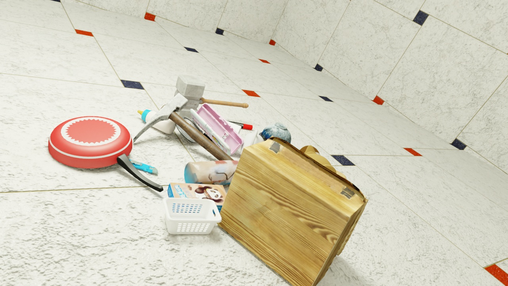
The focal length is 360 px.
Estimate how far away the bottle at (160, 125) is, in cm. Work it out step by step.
Edge pixels: (137, 110), (174, 130)
Real size across the line of sight: about 14.2 cm
Size in the image = sqrt((174 - 137)^2 + (130 - 110)^2) = 42 px
Distance from the camera = focal length * real size / size in the image = 360 * 14.2 / 42 = 121.7 cm
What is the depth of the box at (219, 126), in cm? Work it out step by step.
Edge pixels: (191, 109), (236, 151)
Real size across the line of sight: about 20.8 cm
Size in the image = sqrt((236 - 191)^2 + (151 - 109)^2) = 62 px
Distance from the camera = focal length * real size / size in the image = 360 * 20.8 / 62 = 120.8 cm
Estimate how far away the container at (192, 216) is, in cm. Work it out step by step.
Edge pixels: (165, 217), (221, 216)
Real size across the line of sight: about 13.1 cm
Size in the image = sqrt((221 - 165)^2 + (217 - 216)^2) = 56 px
Distance from the camera = focal length * real size / size in the image = 360 * 13.1 / 56 = 84.2 cm
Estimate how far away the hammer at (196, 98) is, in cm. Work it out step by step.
Edge pixels: (179, 75), (246, 107)
Real size across the line of sight: about 29.0 cm
Size in the image = sqrt((246 - 179)^2 + (107 - 75)^2) = 74 px
Distance from the camera = focal length * real size / size in the image = 360 * 29.0 / 74 = 141.1 cm
